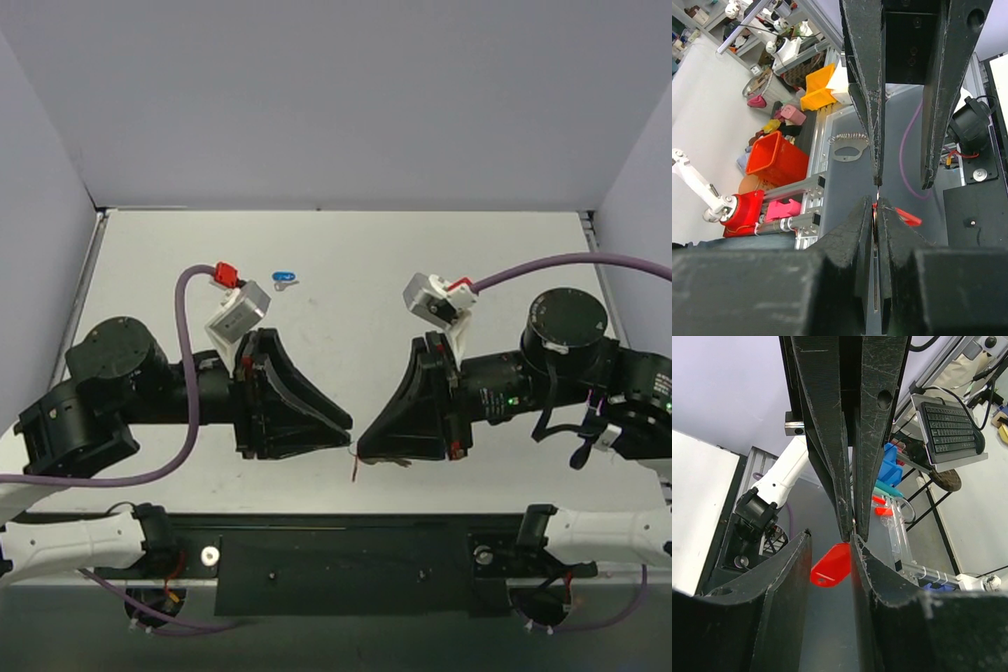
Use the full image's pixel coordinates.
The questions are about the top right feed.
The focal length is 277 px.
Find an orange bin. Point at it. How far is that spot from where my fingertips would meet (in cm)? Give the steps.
Where the fingertips would meet: at (874, 201), depth: about 14.9 cm
Orange bin: at (776, 157), depth: about 190.5 cm
Forward = object depth - fingertip depth = 190.5 - 14.9 = 175.6 cm
Right of the fingertips: about -71.2 cm
Down from the fingertips: about -8.3 cm
Straight-line distance = sqrt(forward^2 + right^2 + down^2) = sqrt(175.6^2 + (-71.2)^2 + (-8.3)^2) = 189.7 cm
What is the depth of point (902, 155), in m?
0.74
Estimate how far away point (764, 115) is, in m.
2.84
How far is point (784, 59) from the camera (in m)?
1.33
